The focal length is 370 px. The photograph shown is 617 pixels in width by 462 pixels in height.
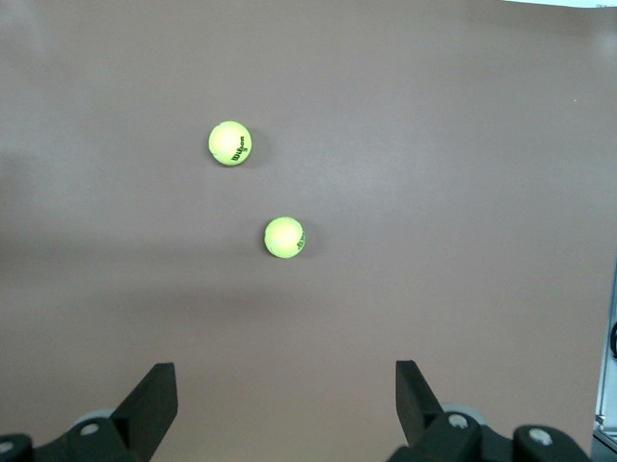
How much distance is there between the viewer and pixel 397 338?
0.686m

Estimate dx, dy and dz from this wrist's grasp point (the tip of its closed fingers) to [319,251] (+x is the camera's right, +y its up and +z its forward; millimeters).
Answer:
(26, 26, 499)

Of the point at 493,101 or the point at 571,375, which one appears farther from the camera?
the point at 571,375

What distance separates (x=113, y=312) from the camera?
2.125 ft

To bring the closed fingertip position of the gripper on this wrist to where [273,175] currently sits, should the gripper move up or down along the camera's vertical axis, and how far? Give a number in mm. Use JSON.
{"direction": "up", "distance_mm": 158}

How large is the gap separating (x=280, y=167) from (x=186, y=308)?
0.973 ft

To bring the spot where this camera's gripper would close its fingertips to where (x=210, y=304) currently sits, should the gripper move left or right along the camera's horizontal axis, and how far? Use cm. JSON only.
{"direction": "left", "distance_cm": 16.6}

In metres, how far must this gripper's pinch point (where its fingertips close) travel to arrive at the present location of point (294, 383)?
0.561

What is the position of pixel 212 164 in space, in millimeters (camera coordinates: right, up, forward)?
(-168, 117, 638)

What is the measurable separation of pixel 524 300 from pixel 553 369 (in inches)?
5.98

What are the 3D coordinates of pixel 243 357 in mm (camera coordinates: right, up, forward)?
(-121, -226, 670)

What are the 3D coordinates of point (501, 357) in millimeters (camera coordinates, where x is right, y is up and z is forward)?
(363, -238, 704)

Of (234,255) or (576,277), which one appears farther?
(576,277)

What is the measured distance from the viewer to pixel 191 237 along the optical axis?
646 millimetres

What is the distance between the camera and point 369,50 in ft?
2.096

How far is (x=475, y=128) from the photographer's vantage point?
0.662m

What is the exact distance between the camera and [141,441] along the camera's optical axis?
119mm

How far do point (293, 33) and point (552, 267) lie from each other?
2.079 ft

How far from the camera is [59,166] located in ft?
2.038

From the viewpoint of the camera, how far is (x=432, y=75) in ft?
2.131

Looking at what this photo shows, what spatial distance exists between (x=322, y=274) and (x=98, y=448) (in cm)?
57.6

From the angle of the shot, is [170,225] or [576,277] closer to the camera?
[170,225]

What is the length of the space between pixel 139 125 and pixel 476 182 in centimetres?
59.7

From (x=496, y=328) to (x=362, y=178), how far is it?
1.251ft

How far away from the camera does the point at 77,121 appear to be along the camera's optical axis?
61.7 cm
